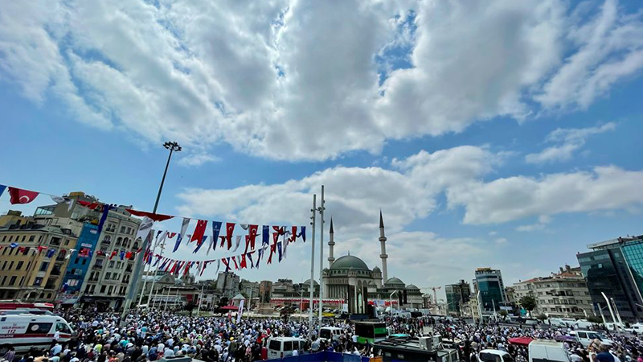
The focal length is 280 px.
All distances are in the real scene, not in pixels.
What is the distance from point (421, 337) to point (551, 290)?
94.6 m

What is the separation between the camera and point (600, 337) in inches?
931

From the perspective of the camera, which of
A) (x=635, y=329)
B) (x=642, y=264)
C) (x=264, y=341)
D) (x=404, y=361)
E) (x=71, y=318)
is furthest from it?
(x=642, y=264)

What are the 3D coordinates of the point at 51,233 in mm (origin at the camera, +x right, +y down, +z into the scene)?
(-40726, 7927, 42594)

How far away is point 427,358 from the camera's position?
35.6 feet

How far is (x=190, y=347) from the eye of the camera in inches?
621

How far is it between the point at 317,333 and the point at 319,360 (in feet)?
41.3

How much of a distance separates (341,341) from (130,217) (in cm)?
4997

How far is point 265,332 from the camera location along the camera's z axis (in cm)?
2566

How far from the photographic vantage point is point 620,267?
3056 inches

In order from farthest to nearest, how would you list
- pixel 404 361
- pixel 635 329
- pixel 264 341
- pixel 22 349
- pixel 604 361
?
pixel 635 329 → pixel 264 341 → pixel 22 349 → pixel 404 361 → pixel 604 361

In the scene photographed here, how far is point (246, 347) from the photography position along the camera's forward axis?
1745cm

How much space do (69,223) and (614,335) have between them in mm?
77677

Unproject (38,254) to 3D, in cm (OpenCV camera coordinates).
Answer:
(-4107, 1069, 4112)

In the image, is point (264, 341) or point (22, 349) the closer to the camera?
point (22, 349)

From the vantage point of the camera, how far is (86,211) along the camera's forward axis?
50.6 m

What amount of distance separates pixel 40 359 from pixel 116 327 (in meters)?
12.7

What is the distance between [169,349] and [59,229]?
4625cm

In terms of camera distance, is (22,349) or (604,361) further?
(22,349)

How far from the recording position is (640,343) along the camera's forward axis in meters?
24.9

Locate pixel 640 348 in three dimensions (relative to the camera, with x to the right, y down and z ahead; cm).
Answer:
(2296, 1204, 2033)

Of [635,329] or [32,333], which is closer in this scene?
[32,333]

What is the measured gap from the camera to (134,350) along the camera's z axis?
45.5 ft
